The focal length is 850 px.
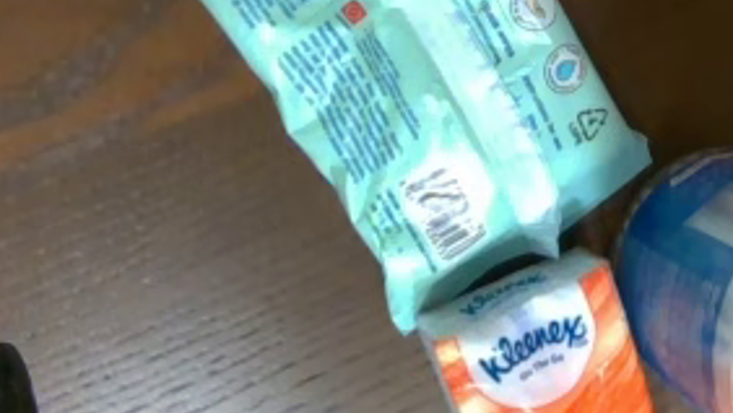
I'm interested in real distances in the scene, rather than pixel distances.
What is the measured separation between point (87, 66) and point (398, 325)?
10.7cm

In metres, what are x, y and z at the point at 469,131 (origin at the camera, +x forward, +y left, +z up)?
(0.214, -0.027, 0.020)

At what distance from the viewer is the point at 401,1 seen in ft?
0.661

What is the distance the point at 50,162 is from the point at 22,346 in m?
0.049

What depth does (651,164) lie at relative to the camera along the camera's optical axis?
9.51 inches

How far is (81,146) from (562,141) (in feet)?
0.410

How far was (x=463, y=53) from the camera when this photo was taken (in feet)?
0.678

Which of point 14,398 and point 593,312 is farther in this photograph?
point 593,312

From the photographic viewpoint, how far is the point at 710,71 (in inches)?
9.40

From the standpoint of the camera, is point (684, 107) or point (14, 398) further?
point (684, 107)

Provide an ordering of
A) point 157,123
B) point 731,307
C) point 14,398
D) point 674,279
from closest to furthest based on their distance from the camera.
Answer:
1. point 14,398
2. point 731,307
3. point 674,279
4. point 157,123

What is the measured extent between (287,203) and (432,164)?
0.043m

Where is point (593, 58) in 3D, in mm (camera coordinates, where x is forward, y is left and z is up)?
(234, -65, 42)

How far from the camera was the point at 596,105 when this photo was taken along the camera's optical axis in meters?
0.216

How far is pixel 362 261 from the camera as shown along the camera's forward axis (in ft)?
0.783

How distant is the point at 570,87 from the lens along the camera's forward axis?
21.2cm

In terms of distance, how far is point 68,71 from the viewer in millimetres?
222

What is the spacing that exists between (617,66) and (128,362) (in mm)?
158

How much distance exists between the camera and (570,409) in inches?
8.68

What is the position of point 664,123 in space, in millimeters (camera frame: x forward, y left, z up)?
(240, -88, 24)

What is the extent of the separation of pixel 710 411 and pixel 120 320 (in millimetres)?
151

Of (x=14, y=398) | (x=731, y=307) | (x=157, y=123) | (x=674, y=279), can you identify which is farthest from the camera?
(x=157, y=123)
